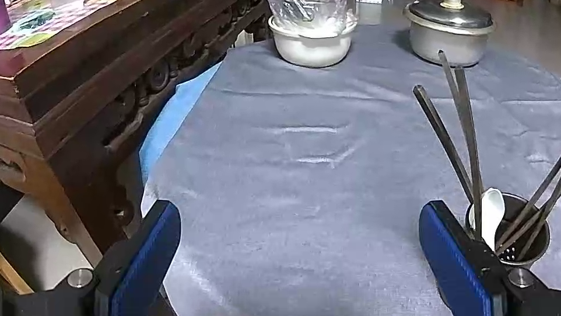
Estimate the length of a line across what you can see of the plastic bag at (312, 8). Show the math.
Physical size ~ 14.7 cm
Edge pixels: (271, 8), (346, 8)
Size in pixels = 346 - 271 = 75 px
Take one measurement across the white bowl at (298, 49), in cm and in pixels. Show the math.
Physical size ~ 15.1 cm
Edge pixels: (275, 41), (350, 43)
Size in pixels = sqrt((350 - 275)**2 + (43 - 41)**2) = 75 px
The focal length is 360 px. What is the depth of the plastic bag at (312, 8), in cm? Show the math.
Distance = focal length * physical size / size in pixels = 360 * 14.7 / 75 = 70.6 cm
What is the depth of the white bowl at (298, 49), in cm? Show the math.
Distance = focal length * physical size / size in pixels = 360 * 15.1 / 75 = 72.5 cm
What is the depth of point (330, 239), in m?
0.372
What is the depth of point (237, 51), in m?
0.793
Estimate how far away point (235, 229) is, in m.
0.383
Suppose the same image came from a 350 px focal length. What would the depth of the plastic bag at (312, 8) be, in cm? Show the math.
Distance = focal length * physical size / size in pixels = 350 * 14.7 / 75 = 68.6 cm
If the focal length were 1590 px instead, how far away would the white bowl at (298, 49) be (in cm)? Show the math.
Distance = focal length * physical size / size in pixels = 1590 * 15.1 / 75 = 320.1 cm
